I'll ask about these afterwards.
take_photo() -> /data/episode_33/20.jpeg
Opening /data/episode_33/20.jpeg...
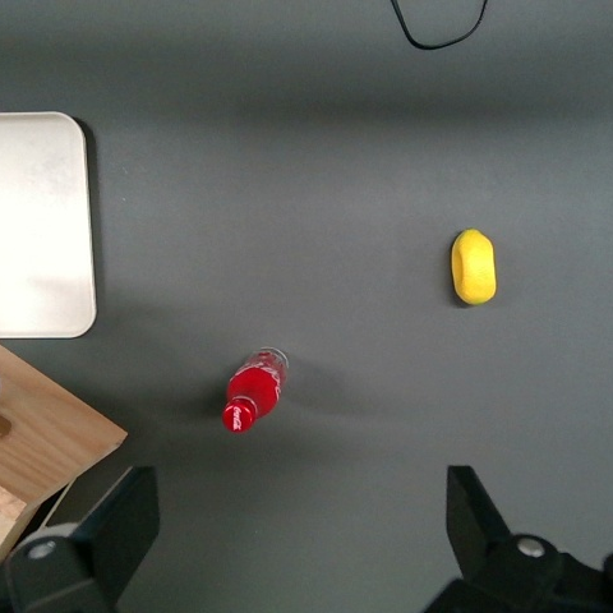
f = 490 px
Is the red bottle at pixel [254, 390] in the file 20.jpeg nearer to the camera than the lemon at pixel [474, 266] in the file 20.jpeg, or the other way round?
The red bottle
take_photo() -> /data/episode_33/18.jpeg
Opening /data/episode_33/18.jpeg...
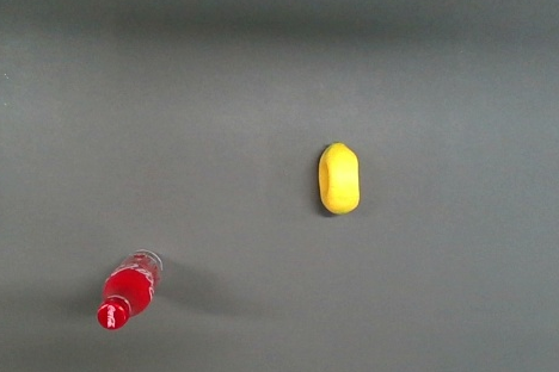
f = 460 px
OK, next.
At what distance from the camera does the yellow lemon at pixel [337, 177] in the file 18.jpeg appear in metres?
About 0.538 m
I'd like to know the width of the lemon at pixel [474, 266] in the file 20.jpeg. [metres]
About 0.048 m
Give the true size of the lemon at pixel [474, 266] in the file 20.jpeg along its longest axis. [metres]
About 0.086 m
